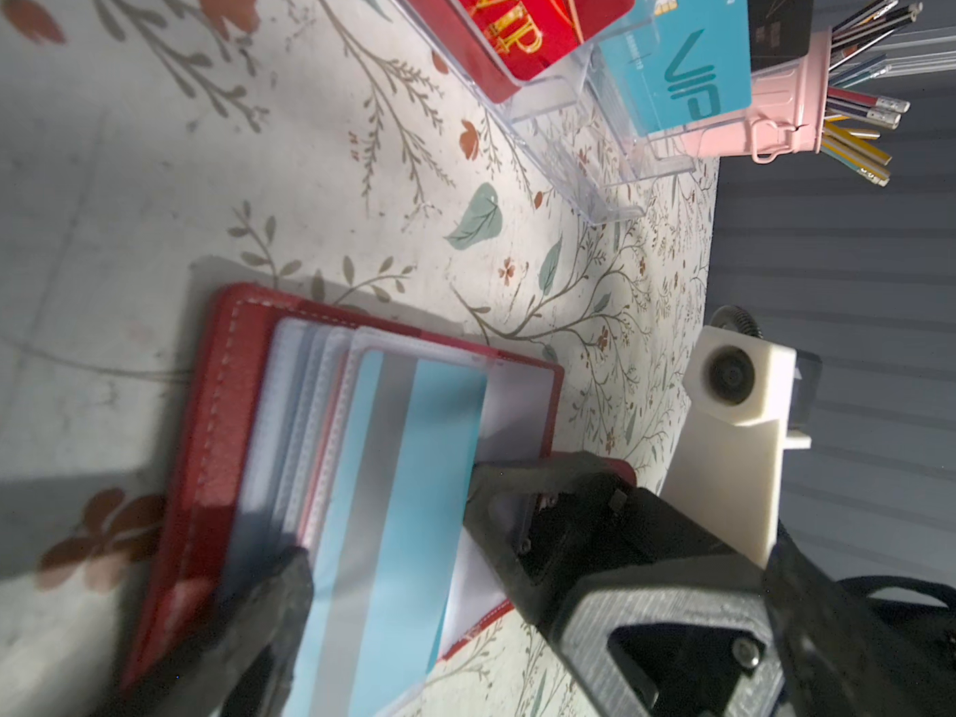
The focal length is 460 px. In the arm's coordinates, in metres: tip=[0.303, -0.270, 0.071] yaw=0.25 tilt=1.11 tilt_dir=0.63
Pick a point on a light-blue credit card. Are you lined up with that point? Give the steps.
Light-blue credit card: pixel (402, 480)
Where the gripper would land, going straight down: (375, 518)
Gap right in the image ≈ 0.009 m
Gap up in the image ≈ 0.005 m
Image right, in the arm's axes = (cos(yaw), sin(yaw)) = (cos(0.25), sin(0.25)) = (0.969, 0.247)
Image up, in the arm's axes = (-sin(yaw), cos(yaw)) = (-0.247, 0.969)
Move = gap right × image right + gap up × image up = 0.009 × (0.969, 0.247) + 0.005 × (-0.247, 0.969) = (0.007, 0.007) m
Goal = tip + move = (0.303, -0.270) + (0.007, 0.007) = (0.310, -0.263) m
Distance to move = √(0.007² + 0.007²) = 0.010 m
Lined up (within 0.02 m)? 0.010 < 0.02, so yes
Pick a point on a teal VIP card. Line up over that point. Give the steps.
Teal VIP card: pixel (678, 55)
Where the gripper would land, going straight down: (375, 518)
Gap right in the image ≈ 0.128 m
Gap up in the image ≈ 0.136 m
Image right, in the arm's axes = (cos(yaw), sin(yaw)) = (cos(0.25), sin(0.25)) = (0.969, 0.247)
Image up, in the arm's axes = (-sin(yaw), cos(yaw)) = (-0.247, 0.969)
Move = gap right × image right + gap up × image up = 0.128 × (0.969, 0.247) + 0.136 × (-0.247, 0.969) = (0.090, 0.163) m
Goal = tip + move = (0.303, -0.270) + (0.090, 0.163) = (0.393, -0.107) m
Distance to move = √(0.090² + 0.163²) = 0.186 m
Lined up to begin with (within 0.02 m)? 0.186 ≥ 0.02, so no
